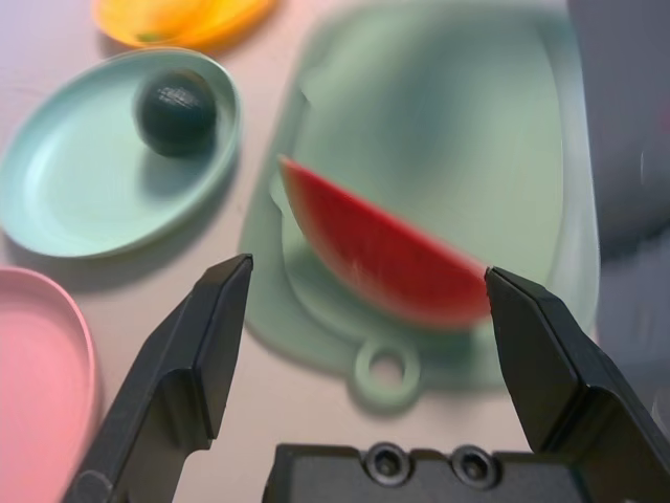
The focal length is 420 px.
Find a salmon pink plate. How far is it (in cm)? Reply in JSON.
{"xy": [47, 355], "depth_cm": 25.7}
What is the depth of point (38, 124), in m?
0.353
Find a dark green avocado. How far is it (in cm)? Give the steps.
Location: (175, 105)
Edge pixels: (169, 71), (182, 154)
Size in the image = sqrt((182 - 169)^2 + (154 - 71)^2) = 84 px
Actual size ≈ 5.8 cm
Depth = focal length * actual size / size in the image = 420 * 5.8 / 84 = 29.0 cm
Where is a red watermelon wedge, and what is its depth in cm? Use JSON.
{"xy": [417, 278], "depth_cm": 18.8}
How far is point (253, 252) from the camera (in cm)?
26.9
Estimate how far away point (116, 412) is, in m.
0.068
